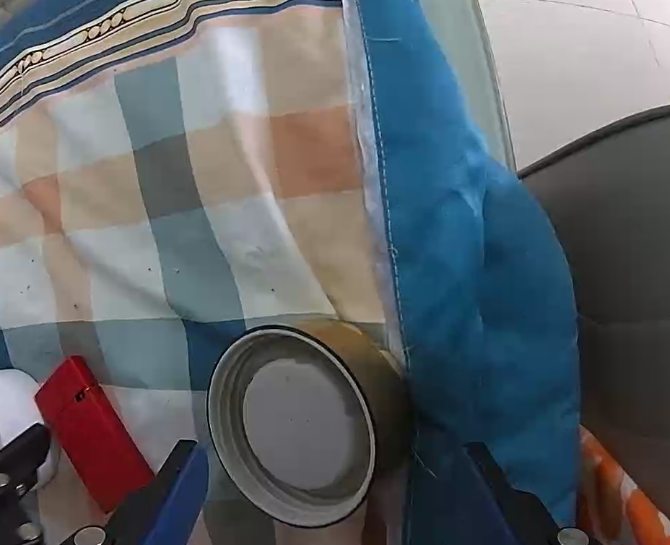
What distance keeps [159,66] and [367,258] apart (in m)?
0.12

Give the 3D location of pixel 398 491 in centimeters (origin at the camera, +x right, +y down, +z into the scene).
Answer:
(2.3, 7.8, 14.6)

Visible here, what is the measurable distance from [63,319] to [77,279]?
0.02 metres

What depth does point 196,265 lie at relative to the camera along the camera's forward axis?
16.7cm

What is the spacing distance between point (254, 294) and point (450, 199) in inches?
3.03

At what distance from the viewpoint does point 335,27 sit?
155 millimetres

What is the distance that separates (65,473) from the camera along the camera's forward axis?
0.18 metres

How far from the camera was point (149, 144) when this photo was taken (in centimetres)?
16.4

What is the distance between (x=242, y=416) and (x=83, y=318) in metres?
0.10

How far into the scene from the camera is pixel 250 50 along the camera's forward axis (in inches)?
6.21

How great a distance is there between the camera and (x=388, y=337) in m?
0.15

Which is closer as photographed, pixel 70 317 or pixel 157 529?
pixel 157 529

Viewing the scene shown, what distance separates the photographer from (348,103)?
15.4cm

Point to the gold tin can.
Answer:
[307, 420]

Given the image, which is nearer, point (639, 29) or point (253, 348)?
point (253, 348)

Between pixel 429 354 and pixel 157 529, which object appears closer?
pixel 157 529

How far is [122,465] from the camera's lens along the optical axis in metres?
0.17

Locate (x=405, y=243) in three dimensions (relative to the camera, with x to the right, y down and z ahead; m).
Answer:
(0.023, -0.010, 0.147)
